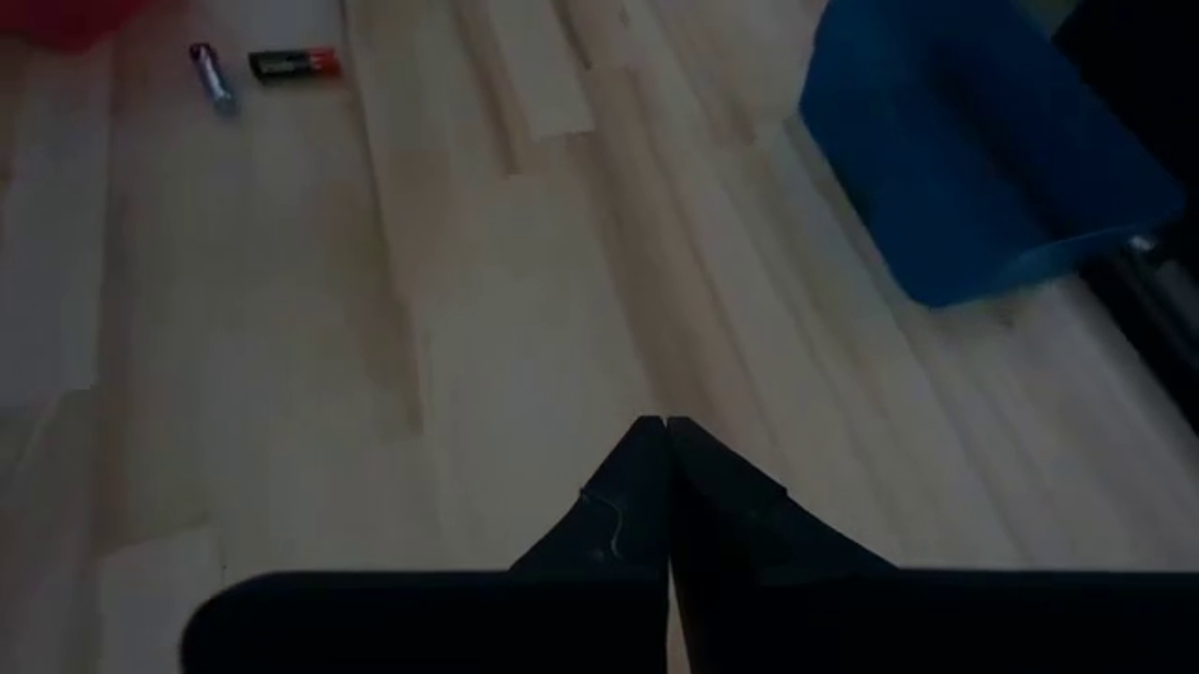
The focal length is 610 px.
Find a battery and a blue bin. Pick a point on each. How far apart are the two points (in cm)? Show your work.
Battery: at (296, 64), depth ≈ 36.3 cm
Blue bin: at (1001, 178), depth ≈ 38.2 cm
Difference in the image plane ≈ 44.3 cm
Depth difference = 38.2 - 36.3 = 1.9 cm
Total distance = √(difference in the image plane² + depth difference²) = √(44.3² + 1.9²) = 44.3 cm
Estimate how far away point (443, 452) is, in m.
0.280
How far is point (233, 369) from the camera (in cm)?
28.7
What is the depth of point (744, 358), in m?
0.315
